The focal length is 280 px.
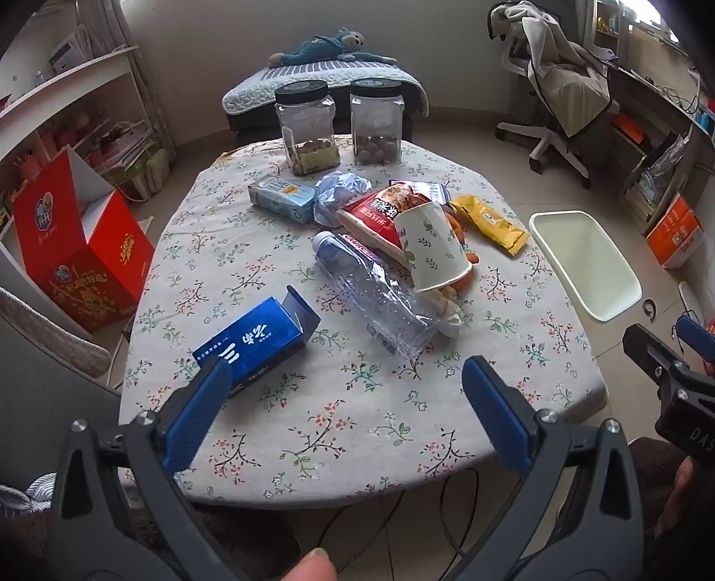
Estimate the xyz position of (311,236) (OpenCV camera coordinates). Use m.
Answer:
(-0.048, -0.063, 0.381)

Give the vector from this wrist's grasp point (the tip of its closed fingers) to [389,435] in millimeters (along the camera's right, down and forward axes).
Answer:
(40, 108, 92)

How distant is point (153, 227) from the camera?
0.87m

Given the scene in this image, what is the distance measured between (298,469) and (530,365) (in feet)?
0.87

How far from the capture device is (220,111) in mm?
1085

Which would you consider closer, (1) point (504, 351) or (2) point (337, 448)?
(2) point (337, 448)

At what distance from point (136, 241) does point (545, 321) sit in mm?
974

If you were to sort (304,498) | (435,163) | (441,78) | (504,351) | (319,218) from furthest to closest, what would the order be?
(441,78) → (435,163) → (319,218) → (504,351) → (304,498)

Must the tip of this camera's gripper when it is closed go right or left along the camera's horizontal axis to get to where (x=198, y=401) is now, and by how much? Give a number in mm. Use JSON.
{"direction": "left", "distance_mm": 52}

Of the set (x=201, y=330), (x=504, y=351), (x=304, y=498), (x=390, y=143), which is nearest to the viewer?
(x=304, y=498)

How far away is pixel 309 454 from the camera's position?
0.708ft

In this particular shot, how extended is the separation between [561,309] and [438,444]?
0.791ft

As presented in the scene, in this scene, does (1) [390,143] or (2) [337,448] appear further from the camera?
(1) [390,143]

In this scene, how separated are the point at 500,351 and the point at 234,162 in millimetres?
597

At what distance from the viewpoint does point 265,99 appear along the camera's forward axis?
24.36 inches

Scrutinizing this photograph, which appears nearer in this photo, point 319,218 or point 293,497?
point 293,497

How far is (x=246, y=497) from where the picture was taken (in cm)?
18.8

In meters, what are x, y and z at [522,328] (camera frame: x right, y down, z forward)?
(0.210, 0.056, 0.274)

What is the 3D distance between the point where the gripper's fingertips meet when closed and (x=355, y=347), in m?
0.15

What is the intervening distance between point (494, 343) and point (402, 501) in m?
0.35

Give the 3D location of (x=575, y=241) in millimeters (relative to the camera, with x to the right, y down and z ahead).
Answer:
(493, -86, 431)

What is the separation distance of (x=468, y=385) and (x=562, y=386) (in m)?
0.24

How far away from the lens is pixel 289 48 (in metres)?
0.90

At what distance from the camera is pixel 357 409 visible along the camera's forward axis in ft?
0.79

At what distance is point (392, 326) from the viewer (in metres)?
0.25

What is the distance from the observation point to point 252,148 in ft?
1.80

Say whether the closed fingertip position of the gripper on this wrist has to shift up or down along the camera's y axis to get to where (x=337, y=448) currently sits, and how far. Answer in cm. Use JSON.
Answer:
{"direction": "down", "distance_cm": 11.9}
